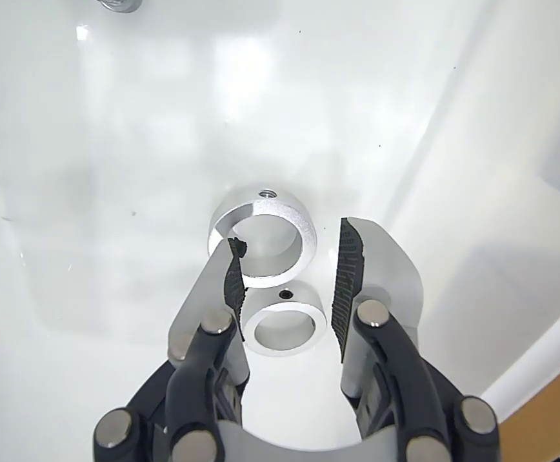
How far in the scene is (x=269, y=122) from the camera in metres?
0.129

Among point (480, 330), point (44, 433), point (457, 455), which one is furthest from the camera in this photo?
point (44, 433)

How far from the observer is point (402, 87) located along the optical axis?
125 mm

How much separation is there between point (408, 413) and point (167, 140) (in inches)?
4.90

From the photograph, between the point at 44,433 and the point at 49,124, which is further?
the point at 44,433

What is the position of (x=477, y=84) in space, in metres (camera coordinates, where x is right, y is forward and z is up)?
(0.084, 0.126, 0.064)

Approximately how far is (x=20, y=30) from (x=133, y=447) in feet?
0.426

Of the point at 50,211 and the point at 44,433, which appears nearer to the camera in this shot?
the point at 50,211

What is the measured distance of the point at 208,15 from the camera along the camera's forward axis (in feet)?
0.356

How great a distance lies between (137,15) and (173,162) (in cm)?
5.1

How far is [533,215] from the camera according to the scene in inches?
6.61

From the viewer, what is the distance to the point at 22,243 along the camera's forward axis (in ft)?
0.494

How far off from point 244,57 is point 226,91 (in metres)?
0.014

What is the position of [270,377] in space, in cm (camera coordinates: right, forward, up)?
(-1.0, 23.2, -11.1)

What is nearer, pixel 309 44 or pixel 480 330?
pixel 309 44

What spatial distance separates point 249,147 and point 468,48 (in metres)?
0.099

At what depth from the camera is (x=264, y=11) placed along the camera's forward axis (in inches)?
4.28

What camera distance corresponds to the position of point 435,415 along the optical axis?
5.9 centimetres

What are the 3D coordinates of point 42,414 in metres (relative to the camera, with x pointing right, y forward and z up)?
(-0.173, 0.228, -0.133)

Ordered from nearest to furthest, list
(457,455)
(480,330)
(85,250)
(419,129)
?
(457,455) < (419,129) < (85,250) < (480,330)

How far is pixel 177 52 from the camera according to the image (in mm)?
114

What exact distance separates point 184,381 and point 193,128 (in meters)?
0.095

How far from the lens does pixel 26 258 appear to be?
0.508 feet
